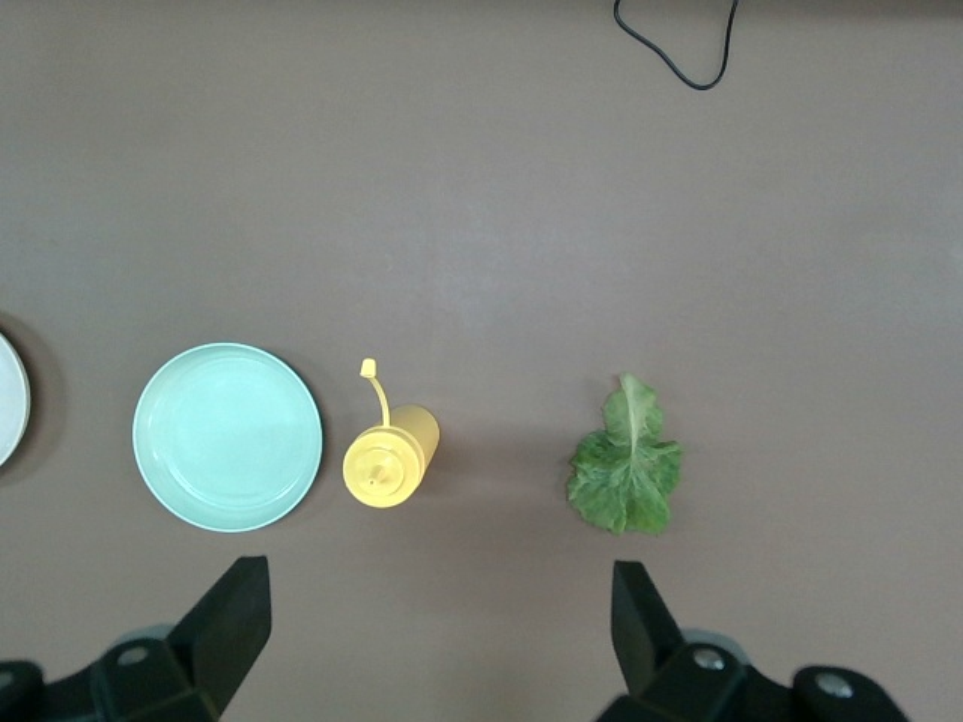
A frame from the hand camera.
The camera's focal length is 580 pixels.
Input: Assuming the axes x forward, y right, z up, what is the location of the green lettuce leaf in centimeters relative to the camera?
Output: (60.9, 14.5, -12.3)
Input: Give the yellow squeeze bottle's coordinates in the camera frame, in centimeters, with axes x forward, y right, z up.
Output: (44.8, -7.6, -7.6)
